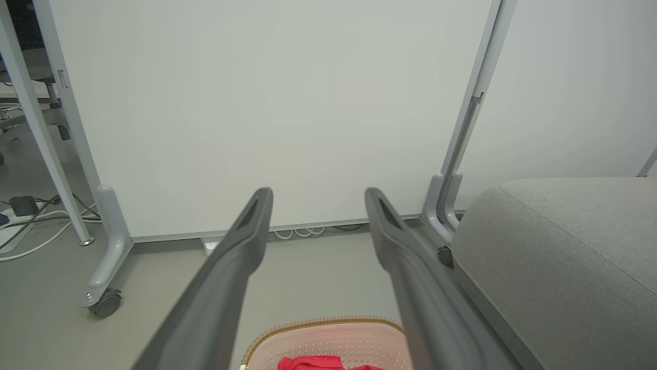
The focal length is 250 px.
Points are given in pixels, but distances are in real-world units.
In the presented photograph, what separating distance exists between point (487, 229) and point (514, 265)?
90mm

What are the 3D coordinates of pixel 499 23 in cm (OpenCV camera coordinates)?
(45.1, -40.3, 63.6)

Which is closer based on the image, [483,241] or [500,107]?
[483,241]

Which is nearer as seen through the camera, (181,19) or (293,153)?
(181,19)

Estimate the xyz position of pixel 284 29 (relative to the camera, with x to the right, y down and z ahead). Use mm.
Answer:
(-93, -318, 534)

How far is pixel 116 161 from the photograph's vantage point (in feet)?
1.89

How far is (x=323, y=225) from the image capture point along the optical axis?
2.662 feet

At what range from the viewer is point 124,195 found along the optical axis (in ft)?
2.02

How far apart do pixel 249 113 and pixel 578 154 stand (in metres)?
1.24

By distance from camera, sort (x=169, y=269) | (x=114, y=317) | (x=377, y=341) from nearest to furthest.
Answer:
(x=377, y=341), (x=114, y=317), (x=169, y=269)

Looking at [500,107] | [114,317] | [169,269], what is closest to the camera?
[114,317]

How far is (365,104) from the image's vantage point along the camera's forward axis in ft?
2.15

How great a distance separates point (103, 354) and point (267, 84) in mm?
663

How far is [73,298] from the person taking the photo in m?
0.57

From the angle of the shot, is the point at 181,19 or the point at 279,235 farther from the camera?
the point at 279,235

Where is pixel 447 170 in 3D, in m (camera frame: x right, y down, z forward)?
(0.404, -0.021, 0.836)

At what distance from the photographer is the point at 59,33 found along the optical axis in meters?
0.44

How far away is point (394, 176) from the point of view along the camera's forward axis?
788 mm

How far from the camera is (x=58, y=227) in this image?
791 millimetres

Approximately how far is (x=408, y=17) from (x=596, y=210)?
55.2 cm

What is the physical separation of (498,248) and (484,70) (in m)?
0.49

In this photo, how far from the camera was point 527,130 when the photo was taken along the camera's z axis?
0.83m

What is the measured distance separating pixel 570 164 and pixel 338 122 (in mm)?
998
